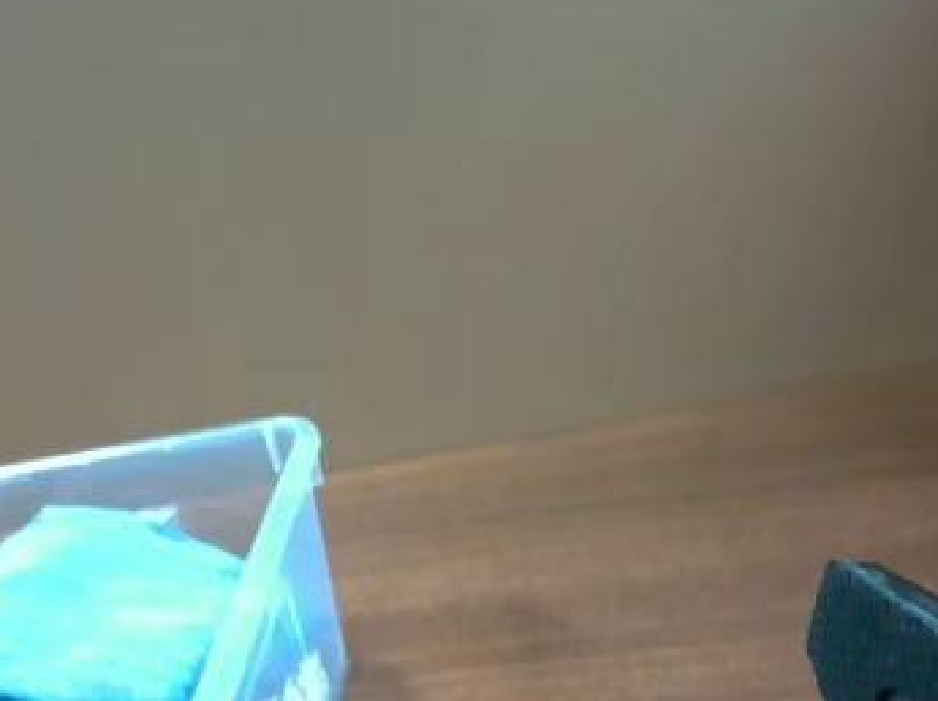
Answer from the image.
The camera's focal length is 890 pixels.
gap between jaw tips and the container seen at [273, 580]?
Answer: about 26.0 centimetres
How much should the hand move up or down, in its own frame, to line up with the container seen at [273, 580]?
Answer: down: 17.4 centimetres
